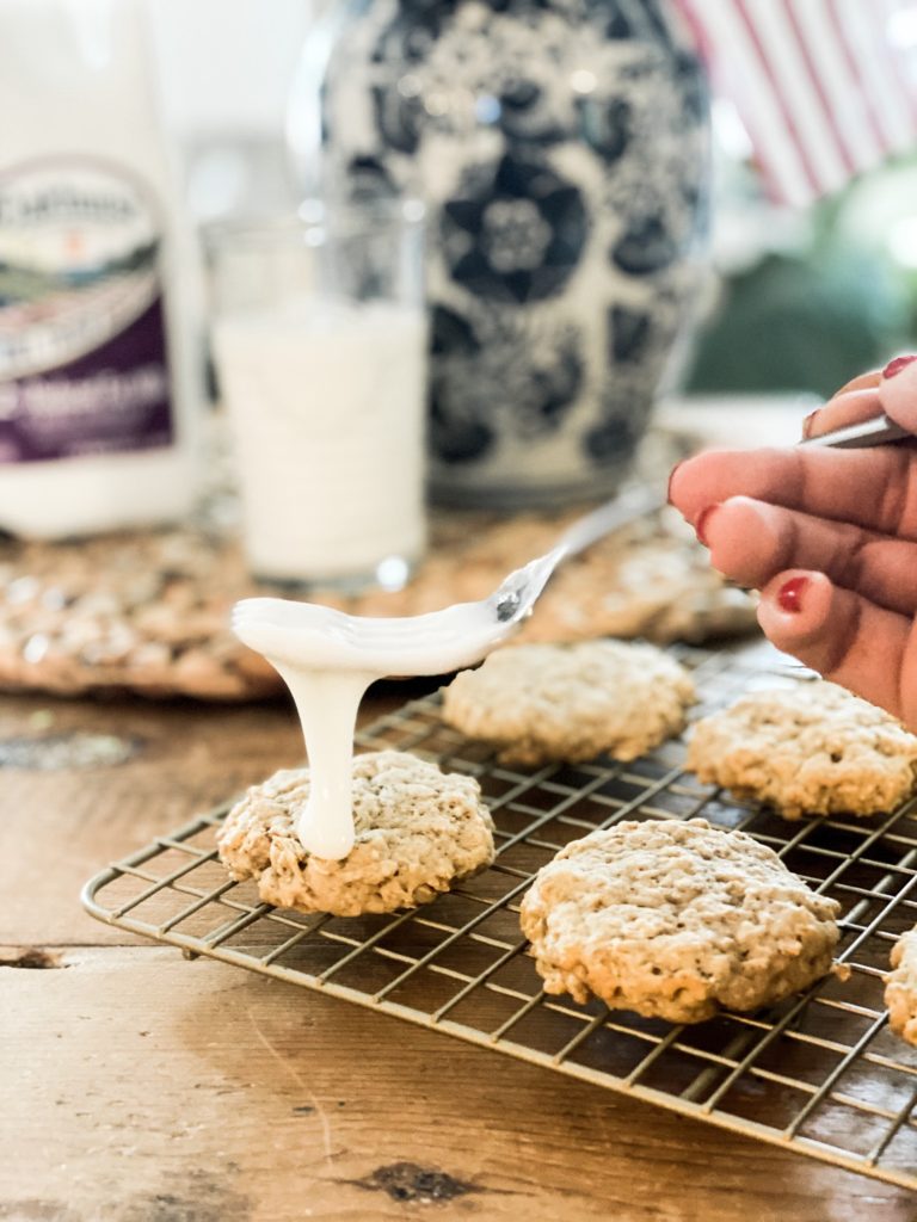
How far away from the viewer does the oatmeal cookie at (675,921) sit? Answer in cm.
49.8 cm.

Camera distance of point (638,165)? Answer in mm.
801 mm.

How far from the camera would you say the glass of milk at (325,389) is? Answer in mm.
742 mm.

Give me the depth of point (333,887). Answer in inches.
20.6 in.

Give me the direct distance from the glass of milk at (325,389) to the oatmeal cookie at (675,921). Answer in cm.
29.8 cm.

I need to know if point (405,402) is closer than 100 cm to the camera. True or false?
True.

